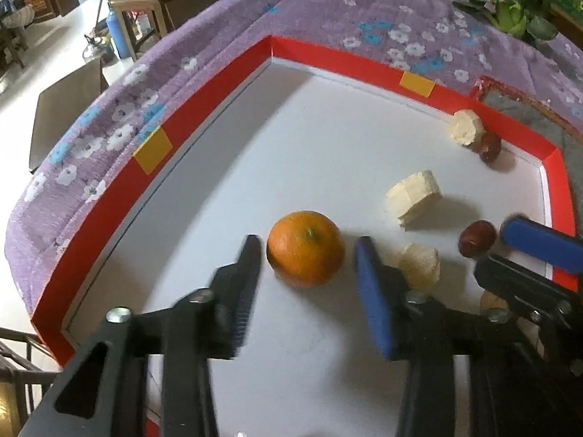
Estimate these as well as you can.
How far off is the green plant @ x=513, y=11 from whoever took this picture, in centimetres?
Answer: 28.7 centimetres
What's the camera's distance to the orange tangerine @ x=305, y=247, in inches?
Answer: 4.1 inches
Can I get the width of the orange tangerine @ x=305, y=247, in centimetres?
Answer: 3.1 centimetres
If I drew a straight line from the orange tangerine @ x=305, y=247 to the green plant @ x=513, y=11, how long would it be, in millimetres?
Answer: 457 millimetres
